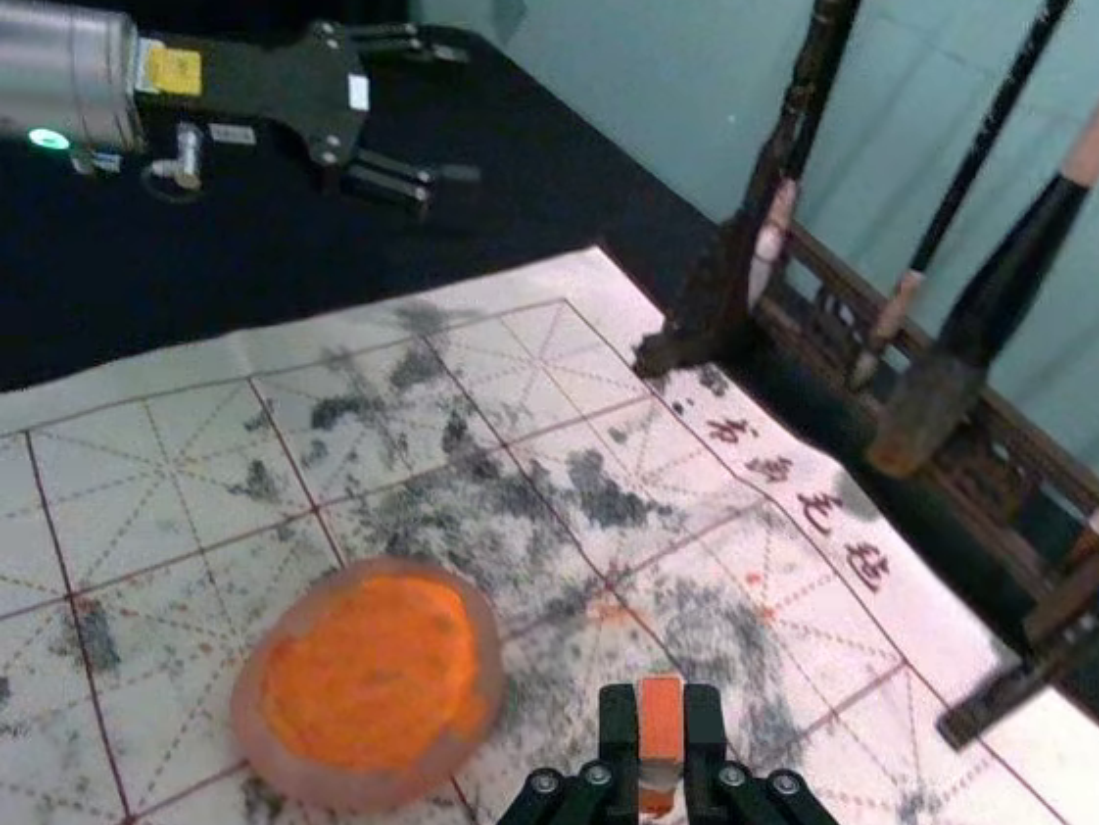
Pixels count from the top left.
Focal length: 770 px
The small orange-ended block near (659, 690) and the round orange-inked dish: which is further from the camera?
round orange-inked dish
